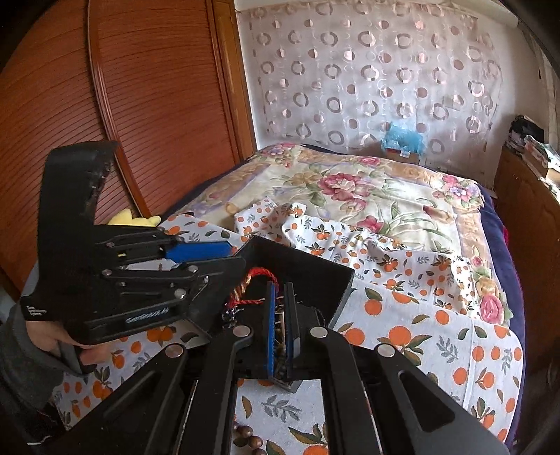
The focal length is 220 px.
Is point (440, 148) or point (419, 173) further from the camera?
point (440, 148)

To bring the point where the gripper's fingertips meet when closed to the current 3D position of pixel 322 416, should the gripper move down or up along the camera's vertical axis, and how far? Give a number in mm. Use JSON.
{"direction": "down", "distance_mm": 132}

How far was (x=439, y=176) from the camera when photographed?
37.05 inches

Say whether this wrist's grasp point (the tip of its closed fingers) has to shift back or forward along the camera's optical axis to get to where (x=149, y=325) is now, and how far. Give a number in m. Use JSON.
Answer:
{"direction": "back", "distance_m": 0.035}

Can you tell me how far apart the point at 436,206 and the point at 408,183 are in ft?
0.709

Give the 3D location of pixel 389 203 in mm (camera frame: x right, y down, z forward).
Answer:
(477, -142, 838)

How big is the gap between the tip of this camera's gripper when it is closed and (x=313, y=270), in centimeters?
10.7

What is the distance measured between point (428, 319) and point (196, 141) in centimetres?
116.6

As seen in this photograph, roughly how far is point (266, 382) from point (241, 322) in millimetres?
143

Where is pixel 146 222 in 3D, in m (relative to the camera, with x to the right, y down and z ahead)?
(-0.462, -0.049, 0.653)

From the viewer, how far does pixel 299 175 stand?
111.8 centimetres

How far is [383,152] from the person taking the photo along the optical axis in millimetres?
1517

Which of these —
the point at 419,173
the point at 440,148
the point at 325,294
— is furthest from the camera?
the point at 440,148

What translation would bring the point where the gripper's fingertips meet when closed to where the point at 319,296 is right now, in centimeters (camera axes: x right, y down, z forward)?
(4.4, 3.1, 10.2)

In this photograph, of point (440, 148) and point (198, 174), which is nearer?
point (198, 174)

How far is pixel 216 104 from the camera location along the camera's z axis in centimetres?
101.6

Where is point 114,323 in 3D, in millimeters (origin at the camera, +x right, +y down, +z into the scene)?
(-85, 46, 81)

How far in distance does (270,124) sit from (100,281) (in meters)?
2.272

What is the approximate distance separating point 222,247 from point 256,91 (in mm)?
2216

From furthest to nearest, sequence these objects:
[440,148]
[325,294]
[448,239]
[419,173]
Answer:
[440,148]
[419,173]
[448,239]
[325,294]

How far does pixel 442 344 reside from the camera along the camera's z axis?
168 millimetres

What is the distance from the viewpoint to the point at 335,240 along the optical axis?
69.0 cm

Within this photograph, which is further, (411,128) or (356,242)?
(411,128)

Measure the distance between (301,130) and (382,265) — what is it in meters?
1.762

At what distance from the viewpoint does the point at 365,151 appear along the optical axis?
69.00 inches

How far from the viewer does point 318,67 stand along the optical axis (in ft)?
4.683

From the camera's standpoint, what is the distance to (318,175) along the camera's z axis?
109.5 cm
